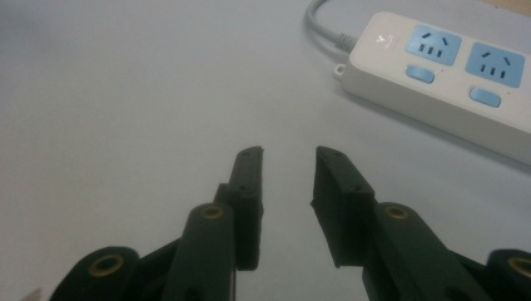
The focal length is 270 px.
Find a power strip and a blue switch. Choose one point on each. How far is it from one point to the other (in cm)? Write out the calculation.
Power strip: pixel (447, 78), depth ~ 18.5 cm
Blue switch: pixel (489, 98), depth ~ 17.6 cm
Difference across the image ~ 2.6 cm
Depth difference = 18.5 - 17.6 = 0.9 cm
Total distance = sqrt(difference across the image**2 + depth difference**2) = sqrt(2.6**2 + 0.9**2) = 2.8 cm
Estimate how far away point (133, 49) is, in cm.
24.8
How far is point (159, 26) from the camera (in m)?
0.262
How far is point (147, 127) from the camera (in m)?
0.209
